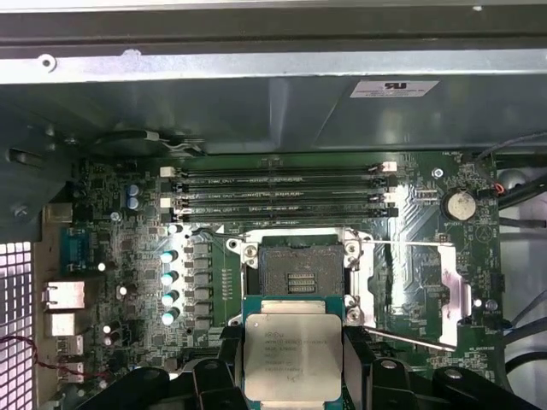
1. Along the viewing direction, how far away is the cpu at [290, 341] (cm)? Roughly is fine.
15
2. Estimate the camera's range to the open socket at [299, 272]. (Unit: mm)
236
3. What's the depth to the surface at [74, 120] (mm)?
160
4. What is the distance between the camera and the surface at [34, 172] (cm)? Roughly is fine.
17
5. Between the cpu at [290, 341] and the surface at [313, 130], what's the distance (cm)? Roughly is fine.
11
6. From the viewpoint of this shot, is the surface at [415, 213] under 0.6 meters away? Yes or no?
yes
